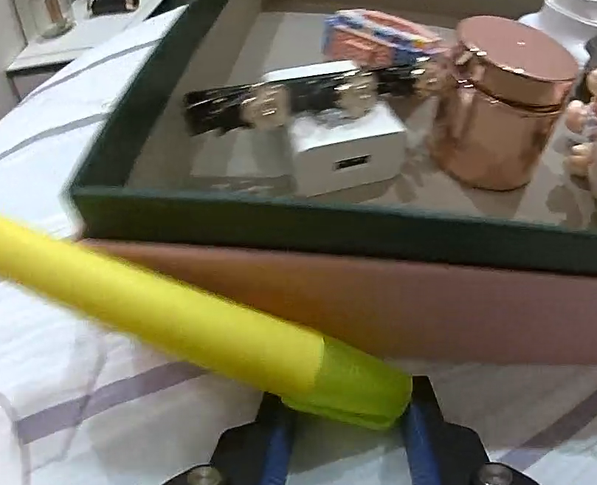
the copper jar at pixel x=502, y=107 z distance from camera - 13 cm
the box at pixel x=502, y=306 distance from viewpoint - 10 cm
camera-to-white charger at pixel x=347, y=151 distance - 15 cm
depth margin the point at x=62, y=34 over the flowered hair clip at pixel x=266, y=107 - 73 cm
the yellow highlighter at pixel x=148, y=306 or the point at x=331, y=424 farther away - The point at x=331, y=424
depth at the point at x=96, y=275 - 9 cm
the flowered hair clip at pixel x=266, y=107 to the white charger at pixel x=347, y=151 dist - 3 cm
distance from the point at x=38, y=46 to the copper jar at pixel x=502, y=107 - 106 cm
